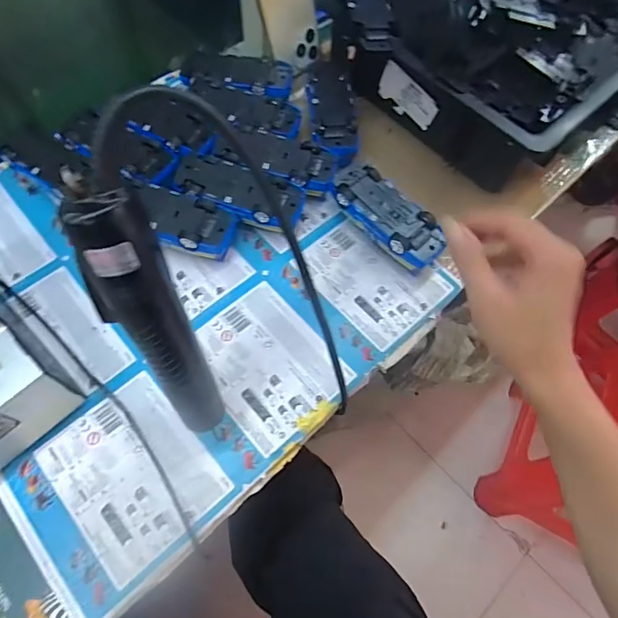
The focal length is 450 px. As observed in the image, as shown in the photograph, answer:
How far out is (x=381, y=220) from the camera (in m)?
0.441

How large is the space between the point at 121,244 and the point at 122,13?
33.12 inches

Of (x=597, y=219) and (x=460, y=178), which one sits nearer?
(x=460, y=178)

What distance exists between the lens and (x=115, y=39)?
0.855 meters

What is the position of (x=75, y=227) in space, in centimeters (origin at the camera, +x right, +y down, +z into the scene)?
(-10.8, -3.8, 20.7)

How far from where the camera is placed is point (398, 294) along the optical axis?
0.449m

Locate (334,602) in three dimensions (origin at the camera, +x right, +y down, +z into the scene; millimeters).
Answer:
(27, 315, 480)

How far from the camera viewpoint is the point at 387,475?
1074 millimetres

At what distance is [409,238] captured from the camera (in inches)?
17.28

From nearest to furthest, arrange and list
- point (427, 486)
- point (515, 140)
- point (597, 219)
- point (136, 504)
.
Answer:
point (136, 504), point (515, 140), point (427, 486), point (597, 219)

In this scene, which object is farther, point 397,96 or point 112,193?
point 397,96

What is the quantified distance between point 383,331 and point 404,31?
0.326 meters

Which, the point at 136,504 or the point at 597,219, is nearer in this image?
the point at 136,504

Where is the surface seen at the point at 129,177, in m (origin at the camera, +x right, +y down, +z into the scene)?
(-0.178, -0.131, 0.445)

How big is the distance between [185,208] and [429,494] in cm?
92.3

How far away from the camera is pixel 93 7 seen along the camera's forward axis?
32.20 inches

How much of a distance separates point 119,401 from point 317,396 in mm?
174

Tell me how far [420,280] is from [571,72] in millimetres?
268

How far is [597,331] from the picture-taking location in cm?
105.9

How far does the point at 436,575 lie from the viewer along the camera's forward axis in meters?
1.017

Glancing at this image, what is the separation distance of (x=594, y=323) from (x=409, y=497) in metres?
0.600

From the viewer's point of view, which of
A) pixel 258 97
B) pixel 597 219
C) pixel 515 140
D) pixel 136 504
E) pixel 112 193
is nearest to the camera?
pixel 112 193

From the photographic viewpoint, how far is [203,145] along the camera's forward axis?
0.473 metres
